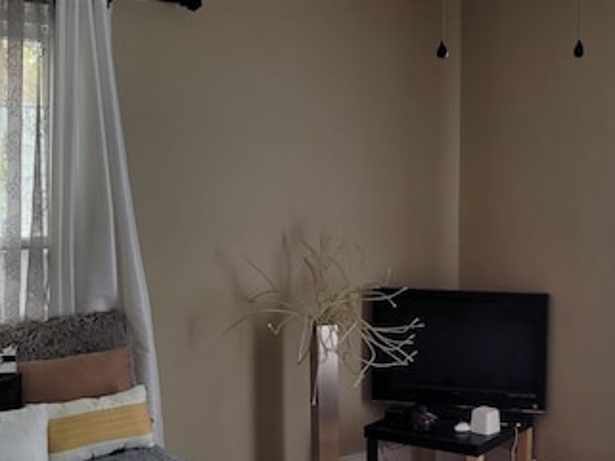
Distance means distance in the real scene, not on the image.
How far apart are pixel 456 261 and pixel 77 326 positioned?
1.87 m

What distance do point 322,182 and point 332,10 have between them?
0.75 metres

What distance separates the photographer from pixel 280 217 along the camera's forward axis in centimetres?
406

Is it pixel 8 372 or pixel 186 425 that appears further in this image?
pixel 186 425

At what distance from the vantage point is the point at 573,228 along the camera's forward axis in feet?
12.7

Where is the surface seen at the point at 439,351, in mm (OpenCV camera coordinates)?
(580, 530, 4081)

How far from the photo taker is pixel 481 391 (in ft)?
13.2

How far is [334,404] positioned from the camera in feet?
12.6

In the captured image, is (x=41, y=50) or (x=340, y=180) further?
(x=340, y=180)

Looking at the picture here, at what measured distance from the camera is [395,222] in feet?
14.3

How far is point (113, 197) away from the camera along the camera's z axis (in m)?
3.58

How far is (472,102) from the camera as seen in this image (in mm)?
4427

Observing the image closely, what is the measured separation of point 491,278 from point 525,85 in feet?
2.95

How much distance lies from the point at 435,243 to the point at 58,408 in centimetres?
202

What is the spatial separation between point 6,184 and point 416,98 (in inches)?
74.0

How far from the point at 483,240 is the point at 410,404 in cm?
85

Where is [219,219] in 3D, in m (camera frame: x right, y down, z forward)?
(-0.35, -0.04, 3.92)

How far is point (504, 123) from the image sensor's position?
13.9ft

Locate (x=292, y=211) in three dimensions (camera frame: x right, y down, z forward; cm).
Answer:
(-6, -8, 409)

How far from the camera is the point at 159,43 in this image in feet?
12.4
